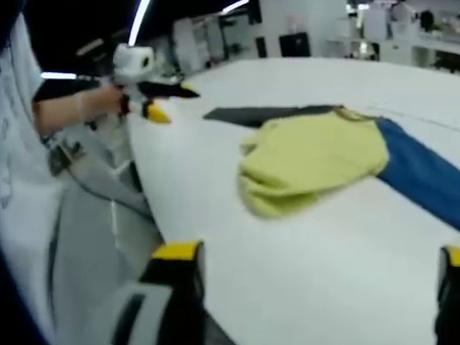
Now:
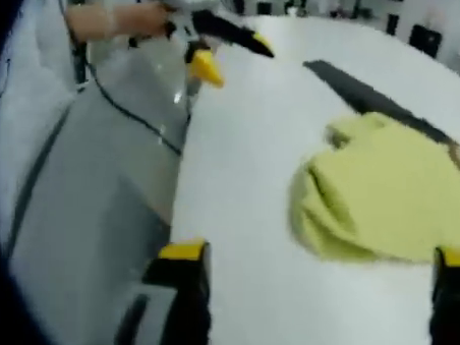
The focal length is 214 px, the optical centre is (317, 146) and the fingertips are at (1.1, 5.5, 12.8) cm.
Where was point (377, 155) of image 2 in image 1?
[279, 142]
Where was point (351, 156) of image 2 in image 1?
[264, 151]
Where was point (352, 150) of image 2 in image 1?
[262, 148]
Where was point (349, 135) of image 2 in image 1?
[256, 142]
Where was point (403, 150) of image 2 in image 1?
[299, 131]
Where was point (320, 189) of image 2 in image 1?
[254, 178]
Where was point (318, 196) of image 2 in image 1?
[255, 182]
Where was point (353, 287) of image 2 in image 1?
[309, 225]
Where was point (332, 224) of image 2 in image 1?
[274, 191]
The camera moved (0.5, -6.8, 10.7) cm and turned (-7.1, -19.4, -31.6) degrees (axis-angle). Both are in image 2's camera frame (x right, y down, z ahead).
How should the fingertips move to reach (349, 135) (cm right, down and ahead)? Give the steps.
Match in image 1: (256, 142)
Lens distortion: small
Corrected for the turn = (256, 142) rotated by (7.1, 19.4, 31.6) degrees = (344, 105)
Shift in y = 105 - 135 = -30 px
Pixels from centre = 105 - 146 = -41 px
Depth = (focal length * move down - pixels from centre * move ahead) / shift = (214 * (-6.8) - (-41) * 10.7) / (-30) = (-1455.2 - (-438.7)) / (-30) = -1016.5 / (-30) = 33.9 cm
Right of the camera = (x - centre x) * depth / focal length = (349 - 317) * 33.9 / 214 = 5.1 cm
Down from the camera = (y - centre y) * depth / focal length = (135 - 146) * 33.9 / 214 = -1.7 cm
Offset = (right, down, depth) - fingertips = (5.1, -1.7, 33.9) - (1.1, 5.5, 12.8) = (4.0, -7.2, 21.1) cm
Would the fingertips close on that exact spot? no
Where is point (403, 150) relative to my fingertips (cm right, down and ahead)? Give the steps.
Match in image 1: (299, 131)
Lens distortion: small
Corrected for the turn = (299, 131) rotated by (7.1, 19.4, 31.6) degrees = (388, 117)
Shift in y = 117 - 150 = -33 px
Pixels from centre = 117 - 146 = -29 px
Depth = (focal length * move down - pixels from centre * move ahead) / shift = (214 * (-6.8) - (-29) * 10.7) / (-33) = (-1455.2 - (-310.3)) / (-33) = -1144.9 / (-33) = 34.7 cm
Right of the camera ≈ 14.8 cm
Down from the camera ≈ 0.6 cm
Offset = (right, down, depth) - fingertips = (14.8, 0.6, 34.7) - (1.1, 5.5, 12.8) = (13.7, -4.9, 21.9) cm
Would the fingertips close on that exact spot? no
